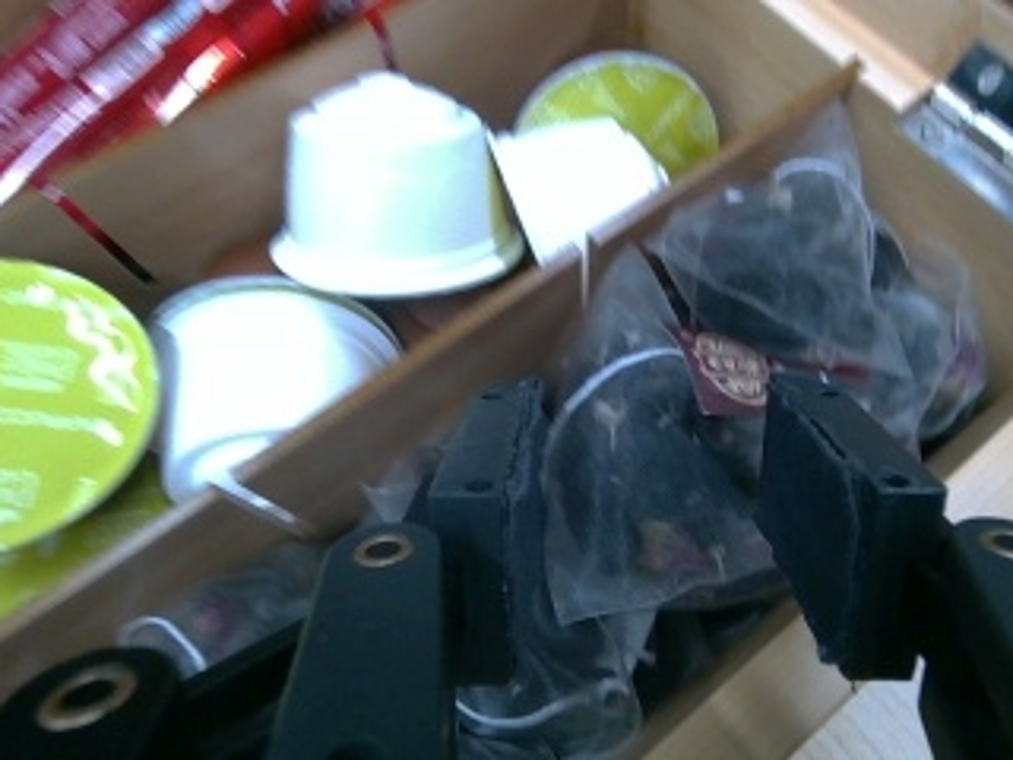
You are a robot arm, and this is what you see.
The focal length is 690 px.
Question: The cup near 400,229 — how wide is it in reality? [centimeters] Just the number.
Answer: 4.1

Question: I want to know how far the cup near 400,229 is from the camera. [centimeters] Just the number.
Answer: 13.0

